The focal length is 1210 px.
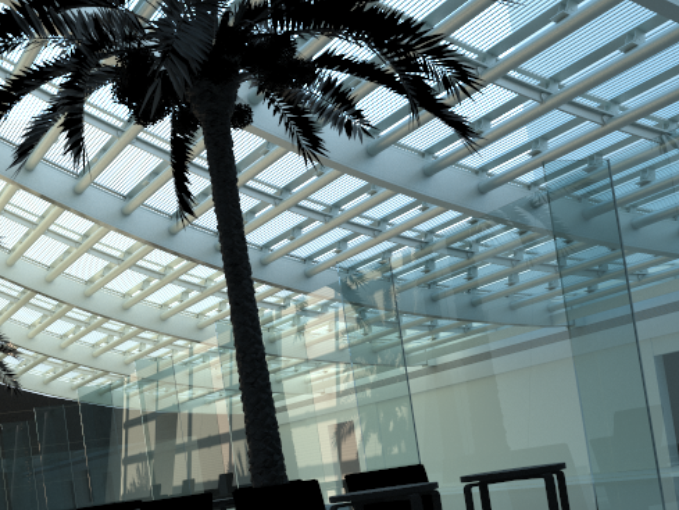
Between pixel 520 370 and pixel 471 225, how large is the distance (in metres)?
1.20

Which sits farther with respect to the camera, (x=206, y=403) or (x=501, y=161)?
(x=501, y=161)

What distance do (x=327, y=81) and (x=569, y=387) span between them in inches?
195

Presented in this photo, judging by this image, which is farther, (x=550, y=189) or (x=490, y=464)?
(x=490, y=464)

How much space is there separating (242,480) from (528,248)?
494 cm

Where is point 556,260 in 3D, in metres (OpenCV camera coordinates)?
(1.48, 0.05, 8.48)

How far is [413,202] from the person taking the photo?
804 inches

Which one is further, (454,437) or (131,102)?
(131,102)

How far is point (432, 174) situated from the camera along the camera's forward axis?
18.1 meters

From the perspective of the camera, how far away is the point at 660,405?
7.63m

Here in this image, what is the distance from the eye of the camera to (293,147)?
1742cm

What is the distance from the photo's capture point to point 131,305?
27920 mm

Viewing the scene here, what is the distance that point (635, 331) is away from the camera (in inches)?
307

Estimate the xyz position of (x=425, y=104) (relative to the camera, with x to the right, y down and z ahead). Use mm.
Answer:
(657, -1143, 9669)

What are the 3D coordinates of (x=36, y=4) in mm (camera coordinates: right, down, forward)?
(-2681, -2193, 10884)

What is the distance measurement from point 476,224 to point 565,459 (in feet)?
6.32

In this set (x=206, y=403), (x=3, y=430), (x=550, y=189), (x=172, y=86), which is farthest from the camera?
(x=3, y=430)

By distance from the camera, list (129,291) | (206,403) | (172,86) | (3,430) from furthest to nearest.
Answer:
1. (129,291)
2. (3,430)
3. (206,403)
4. (172,86)

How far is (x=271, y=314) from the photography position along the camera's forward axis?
12621 mm

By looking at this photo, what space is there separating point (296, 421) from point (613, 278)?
5139mm

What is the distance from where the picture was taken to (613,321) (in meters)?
7.74

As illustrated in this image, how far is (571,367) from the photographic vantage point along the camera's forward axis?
8372mm

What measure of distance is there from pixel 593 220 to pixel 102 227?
16.9m
